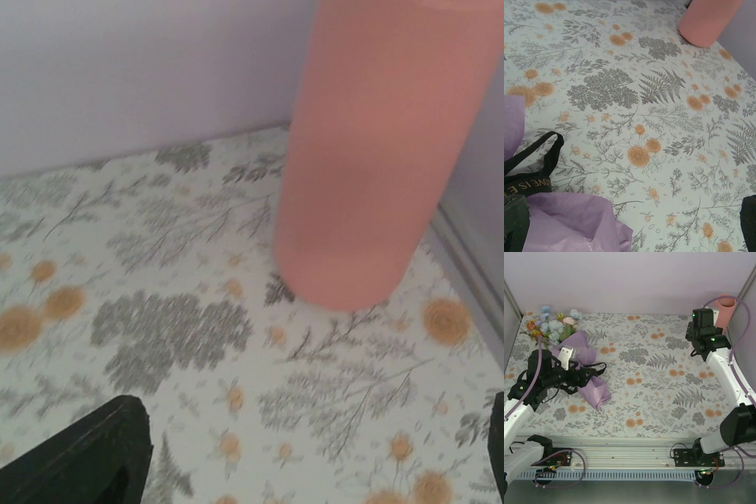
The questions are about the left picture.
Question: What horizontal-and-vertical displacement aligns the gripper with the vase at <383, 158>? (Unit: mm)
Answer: 30 millimetres right, then 14 millimetres up

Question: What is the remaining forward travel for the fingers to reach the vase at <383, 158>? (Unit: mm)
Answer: 174 millimetres

